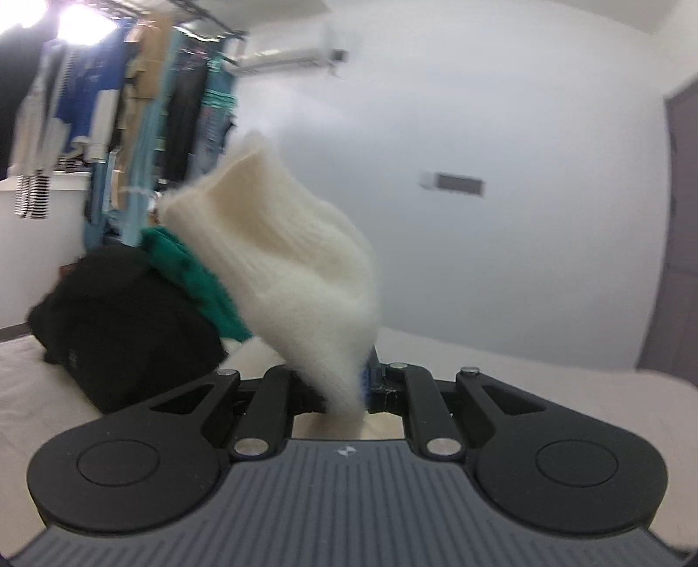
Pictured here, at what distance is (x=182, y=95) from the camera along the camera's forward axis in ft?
4.473

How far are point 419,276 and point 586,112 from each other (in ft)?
4.638

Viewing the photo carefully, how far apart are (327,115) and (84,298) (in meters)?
1.744

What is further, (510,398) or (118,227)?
(118,227)

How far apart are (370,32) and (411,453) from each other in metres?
2.163

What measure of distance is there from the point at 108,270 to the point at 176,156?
1.300 m

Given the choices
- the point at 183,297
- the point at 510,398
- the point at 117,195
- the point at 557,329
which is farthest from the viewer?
the point at 557,329

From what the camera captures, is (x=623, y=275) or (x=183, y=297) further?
(x=623, y=275)

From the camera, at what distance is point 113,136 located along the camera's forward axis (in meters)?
0.983

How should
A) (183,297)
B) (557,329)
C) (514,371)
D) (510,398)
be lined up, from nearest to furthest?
(510,398) < (183,297) < (514,371) < (557,329)

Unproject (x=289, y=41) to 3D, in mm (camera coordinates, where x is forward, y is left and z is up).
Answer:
(1689, 407, 1559)

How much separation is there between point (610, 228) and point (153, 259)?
202.9 cm

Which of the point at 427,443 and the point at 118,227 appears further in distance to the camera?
the point at 118,227

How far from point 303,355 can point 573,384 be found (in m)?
0.775

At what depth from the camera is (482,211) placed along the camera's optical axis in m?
1.626

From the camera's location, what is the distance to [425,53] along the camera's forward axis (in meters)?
1.515

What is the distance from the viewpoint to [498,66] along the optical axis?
1.409 meters

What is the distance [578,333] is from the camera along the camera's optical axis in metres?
1.537

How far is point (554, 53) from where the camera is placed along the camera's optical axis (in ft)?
4.132

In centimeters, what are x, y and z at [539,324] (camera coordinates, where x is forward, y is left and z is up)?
(161.1, -106.2, -25.3)

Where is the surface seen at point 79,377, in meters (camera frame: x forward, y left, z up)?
(0.367, 0.435, -0.157)

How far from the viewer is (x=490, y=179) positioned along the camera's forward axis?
1.578 m

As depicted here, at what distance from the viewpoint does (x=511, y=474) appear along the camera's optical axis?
49 mm
